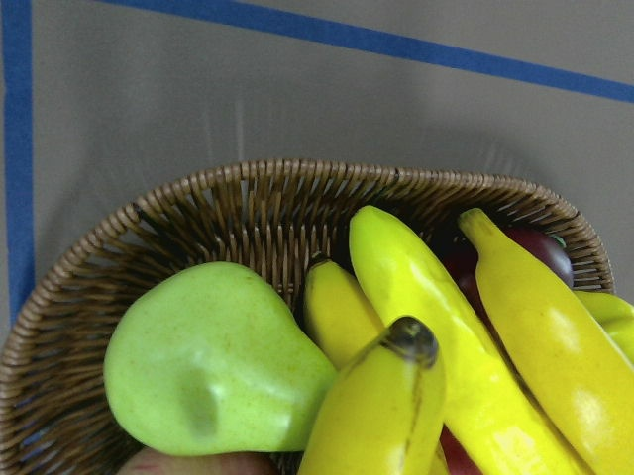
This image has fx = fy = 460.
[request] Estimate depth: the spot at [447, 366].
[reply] 17 cm
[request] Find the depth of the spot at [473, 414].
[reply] 17 cm
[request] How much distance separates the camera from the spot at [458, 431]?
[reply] 17 cm
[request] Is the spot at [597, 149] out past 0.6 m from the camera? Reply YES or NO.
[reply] NO
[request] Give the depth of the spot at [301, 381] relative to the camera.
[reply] 16 cm
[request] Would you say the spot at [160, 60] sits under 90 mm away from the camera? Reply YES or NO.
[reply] NO
